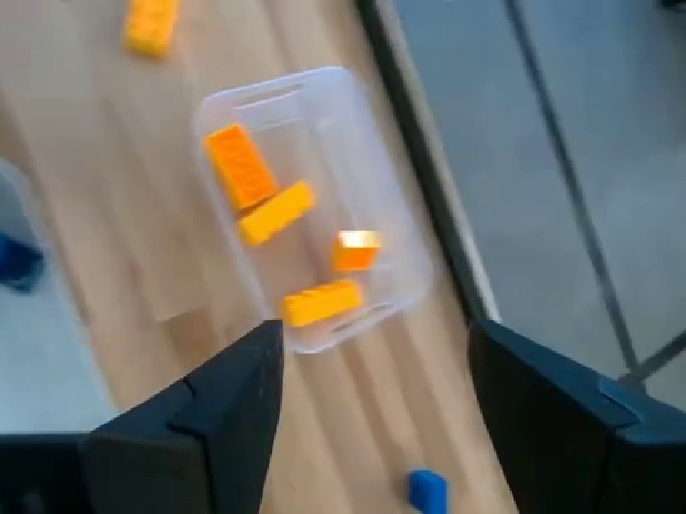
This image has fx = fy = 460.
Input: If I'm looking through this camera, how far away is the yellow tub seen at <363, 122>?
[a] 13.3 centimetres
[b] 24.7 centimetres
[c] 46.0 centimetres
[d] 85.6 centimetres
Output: [c] 46.0 centimetres
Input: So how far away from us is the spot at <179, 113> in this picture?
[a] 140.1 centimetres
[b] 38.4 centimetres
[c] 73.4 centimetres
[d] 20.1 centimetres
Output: [b] 38.4 centimetres
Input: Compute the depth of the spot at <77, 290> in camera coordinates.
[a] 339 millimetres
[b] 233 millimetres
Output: [a] 339 millimetres
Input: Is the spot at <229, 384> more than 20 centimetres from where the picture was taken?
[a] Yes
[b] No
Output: [b] No
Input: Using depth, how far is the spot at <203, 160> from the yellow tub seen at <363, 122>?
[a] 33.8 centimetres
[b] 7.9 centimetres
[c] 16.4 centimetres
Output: [c] 16.4 centimetres
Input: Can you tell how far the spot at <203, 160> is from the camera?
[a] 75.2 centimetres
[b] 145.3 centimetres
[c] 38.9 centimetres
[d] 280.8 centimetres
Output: [c] 38.9 centimetres
